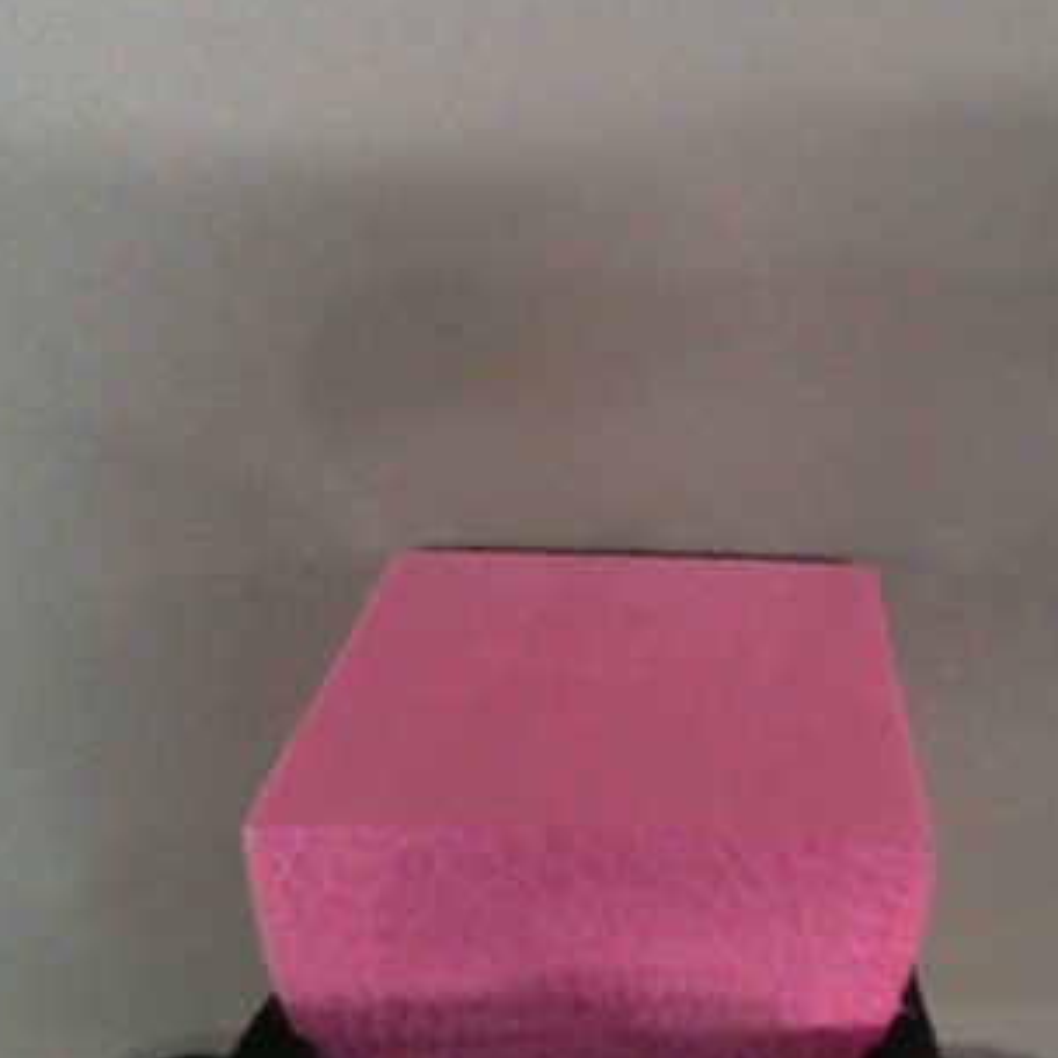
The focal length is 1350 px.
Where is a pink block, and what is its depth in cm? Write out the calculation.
Pixel: (589, 847)
Edges: (262, 939), (917, 939)
Apparent size = 917 - 262 = 655 px
Actual size: about 5.5 cm
Depth = focal length * actual size / apparent size = 1350 * 5.5 / 655 = 11.3 cm
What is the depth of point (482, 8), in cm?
14.3
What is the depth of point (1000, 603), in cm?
17.7
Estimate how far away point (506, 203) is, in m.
0.152
